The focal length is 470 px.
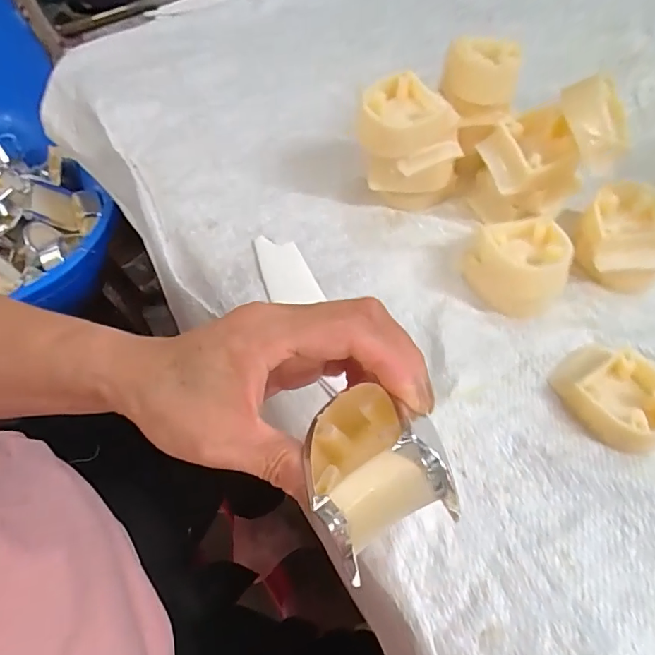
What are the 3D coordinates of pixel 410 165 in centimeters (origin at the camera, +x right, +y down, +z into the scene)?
(5.5, -10.7, 31.0)

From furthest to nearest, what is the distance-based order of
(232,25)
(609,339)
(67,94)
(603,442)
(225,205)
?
1. (232,25)
2. (67,94)
3. (225,205)
4. (609,339)
5. (603,442)

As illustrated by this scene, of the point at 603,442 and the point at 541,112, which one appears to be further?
the point at 541,112

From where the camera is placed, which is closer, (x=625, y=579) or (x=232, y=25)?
(x=625, y=579)

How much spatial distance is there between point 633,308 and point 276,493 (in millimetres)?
516

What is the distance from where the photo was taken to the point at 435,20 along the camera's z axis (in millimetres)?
493

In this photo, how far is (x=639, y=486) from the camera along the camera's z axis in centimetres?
25.3

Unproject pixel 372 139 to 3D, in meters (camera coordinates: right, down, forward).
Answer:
(0.028, -0.116, 0.292)

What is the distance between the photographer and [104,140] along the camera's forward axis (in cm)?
39.5

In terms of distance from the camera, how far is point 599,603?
227 mm

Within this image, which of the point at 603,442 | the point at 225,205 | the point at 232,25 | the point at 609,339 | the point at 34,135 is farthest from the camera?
the point at 34,135

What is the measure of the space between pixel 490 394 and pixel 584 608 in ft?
0.365

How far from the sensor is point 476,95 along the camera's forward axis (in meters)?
0.323

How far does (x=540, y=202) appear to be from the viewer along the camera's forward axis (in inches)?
12.58

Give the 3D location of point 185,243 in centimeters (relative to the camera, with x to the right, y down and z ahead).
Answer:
(-10.3, -6.2, 34.5)

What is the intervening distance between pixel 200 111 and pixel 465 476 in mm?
355

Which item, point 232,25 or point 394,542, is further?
point 232,25

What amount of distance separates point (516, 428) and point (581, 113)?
0.194m

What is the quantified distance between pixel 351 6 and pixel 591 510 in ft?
1.637

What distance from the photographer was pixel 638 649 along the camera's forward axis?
0.218 metres

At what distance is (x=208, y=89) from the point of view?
16.33 inches

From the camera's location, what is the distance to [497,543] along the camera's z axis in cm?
24.3

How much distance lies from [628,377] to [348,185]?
0.225 metres
